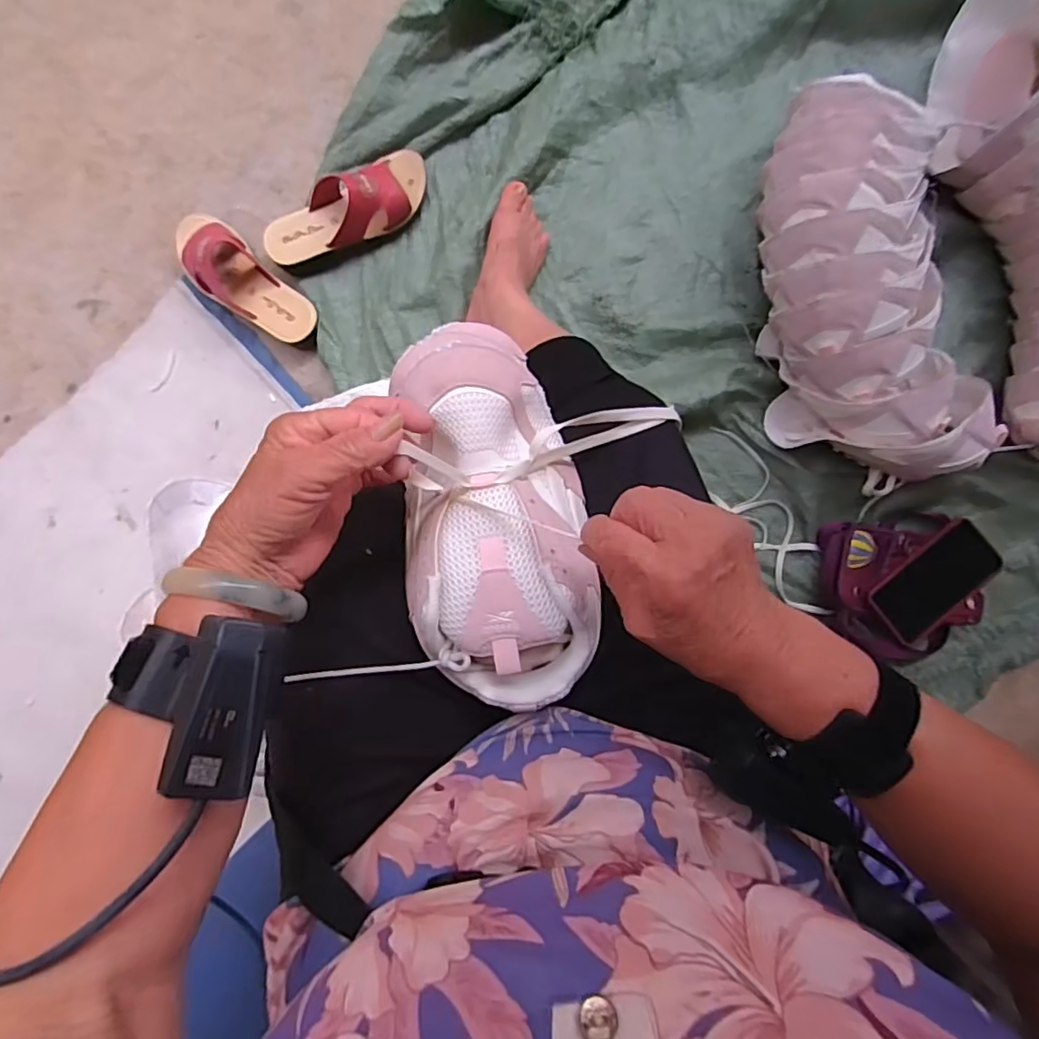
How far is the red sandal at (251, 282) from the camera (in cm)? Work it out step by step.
Endpoints: (180, 222), (307, 341)
True size ≈ 22.7 cm
Size in the image = sqrt((307 - 180)^2 + (341 - 222)^2) = 174 px
Focal length ≈ 580 px
Depth = focal length * true size / size in the image = 580 * 22.7 / 174 = 75.7 cm
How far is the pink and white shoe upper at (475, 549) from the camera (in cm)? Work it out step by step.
Endpoints: (453, 324), (524, 711)
True size ≈ 25.9 cm
Size in the image = sqrt((524 - 453)^2 + (711 - 324)^2) = 393 px
Depth = focal length * true size / size in the image = 580 * 25.9 / 393 = 38.2 cm
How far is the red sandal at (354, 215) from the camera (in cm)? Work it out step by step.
Endpoints: (262, 238), (425, 181)
True size ≈ 22.4 cm
Size in the image = sqrt((425 - 262)^2 + (238 - 181)^2) = 173 px
Depth = focal length * true size / size in the image = 580 * 22.4 / 173 = 75.1 cm
